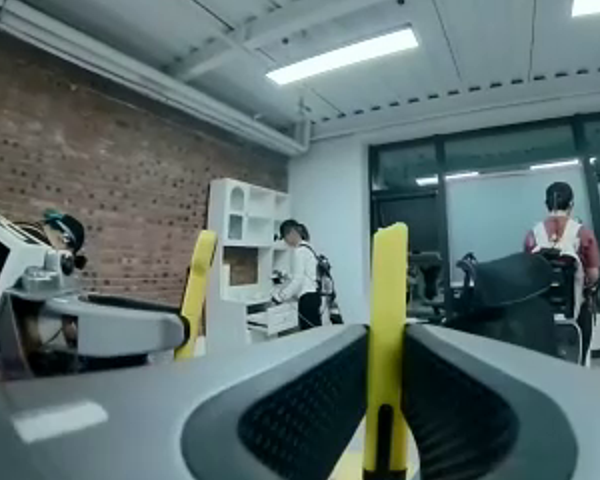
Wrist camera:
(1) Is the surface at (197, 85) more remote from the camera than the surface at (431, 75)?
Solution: Yes
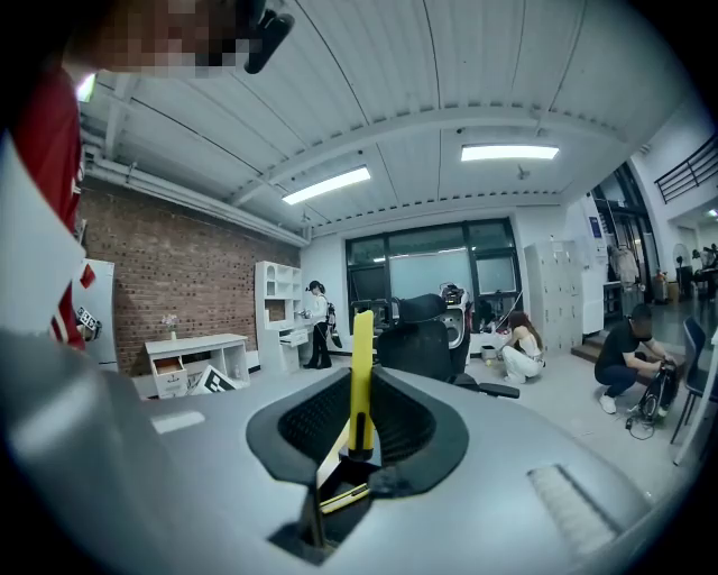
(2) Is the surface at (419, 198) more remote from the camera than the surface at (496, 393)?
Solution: Yes
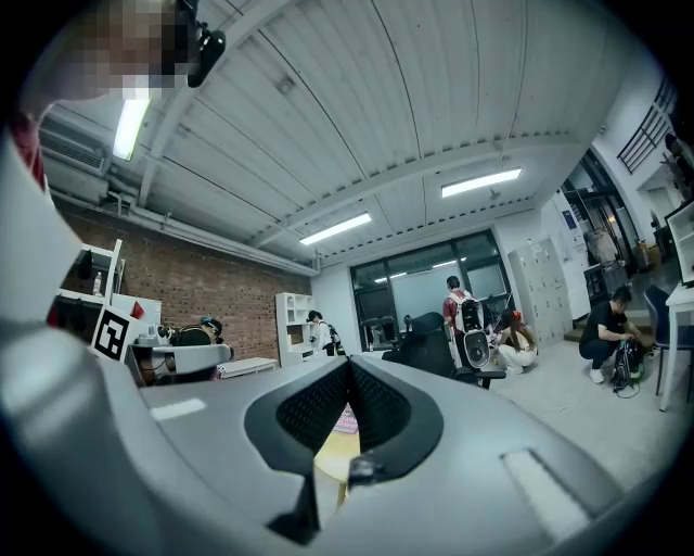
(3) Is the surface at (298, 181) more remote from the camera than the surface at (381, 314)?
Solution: No
